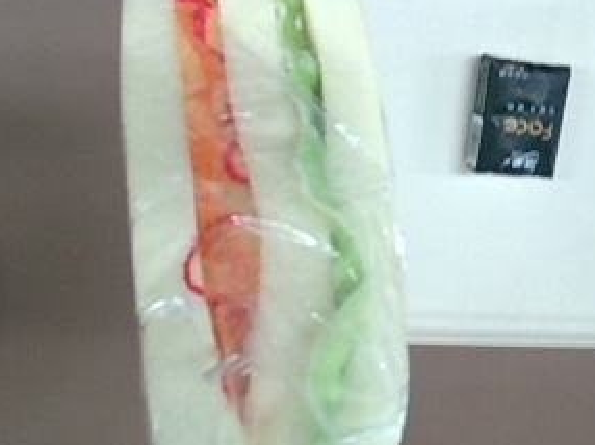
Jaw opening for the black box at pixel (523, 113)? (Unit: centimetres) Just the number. 5.6
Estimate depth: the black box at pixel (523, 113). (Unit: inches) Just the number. 19.5
